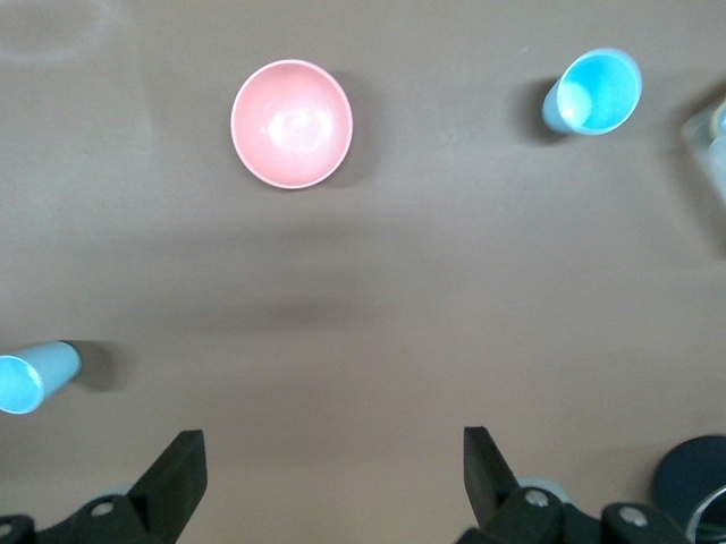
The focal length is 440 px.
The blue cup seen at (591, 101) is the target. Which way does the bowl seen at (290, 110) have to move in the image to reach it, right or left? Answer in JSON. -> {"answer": "right"}
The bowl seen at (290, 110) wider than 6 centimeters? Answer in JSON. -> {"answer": true}
